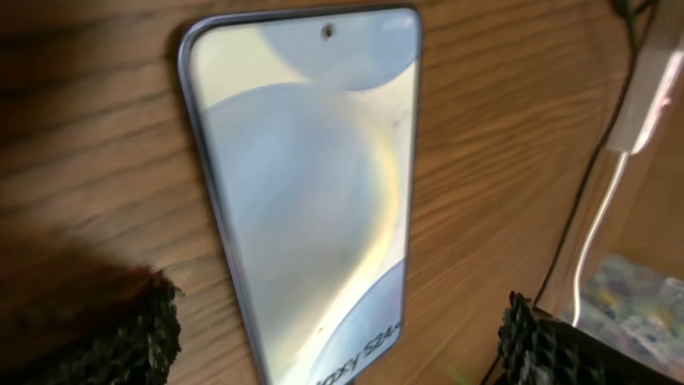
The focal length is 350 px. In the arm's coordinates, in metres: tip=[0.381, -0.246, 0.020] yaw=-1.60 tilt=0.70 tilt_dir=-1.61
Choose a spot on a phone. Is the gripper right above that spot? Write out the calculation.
Phone: pixel (300, 76)
Where the gripper would land: (285, 265)
Error right in the picture ~ 0.008 m
Error up in the picture ~ 0.059 m
Picture right, in the arm's axes = (cos(yaw), sin(yaw)) = (cos(-1.60), sin(-1.60)) = (-0.029, -1.000)
Picture up, in the arm's axes = (-sin(yaw), cos(yaw)) = (1.000, -0.029)
Move = error right * picture right + error up * picture up = 0.008 * (-0.029, -1.000) + 0.059 * (1.000, -0.029) = (0.059, -0.010) m
New position = tip + move = (0.381, -0.246) + (0.059, -0.010) = (0.440, -0.256) m
Length of the move = sqrt(0.059**2 + (-0.010)**2) = 0.060 m
Lined up (within 0.02 m)? 0.060 >= 0.02, so no
